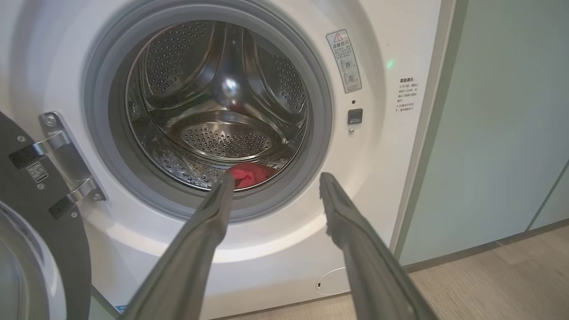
Q: Is pixel column 501, row 53 nearer the camera than pixel column 182, row 92, or is it the reverse? Reply in plain English.
A: Should be pixel column 501, row 53.
Q: Does the camera see pixel column 298, row 179 at a greater distance than the steel drum at column 218, row 102?
A: No.
Q: Of the two, pixel column 325, row 273 and pixel column 383, row 155, which one is farther back? Reply in plain English.
A: Pixel column 325, row 273 is further.
Q: depth from camera for pixel column 490, row 15
(Unit: centimetres) Reply in plain English.
A: It's 26.4 cm away.
Q: What's the camera's distance to pixel column 397, row 212, in centimetres? Reply in plain English.
A: Depth: 40.7 cm.
